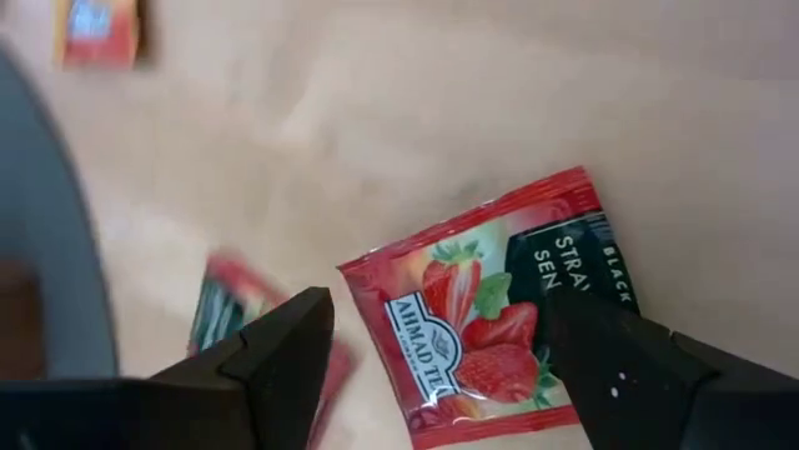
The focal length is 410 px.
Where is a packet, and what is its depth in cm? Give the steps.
Location: (447, 288)
Edge pixels: (461, 215), (549, 426)
Apparent size = sqrt((549 - 461)**2 + (426 - 215)**2) = 229 px
Real size ~ 6.1 cm
Depth = focal length * real size / apparent size = 410 * 6.1 / 229 = 10.9 cm
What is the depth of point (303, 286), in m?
0.136
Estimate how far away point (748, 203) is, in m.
0.079
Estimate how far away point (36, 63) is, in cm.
17.4
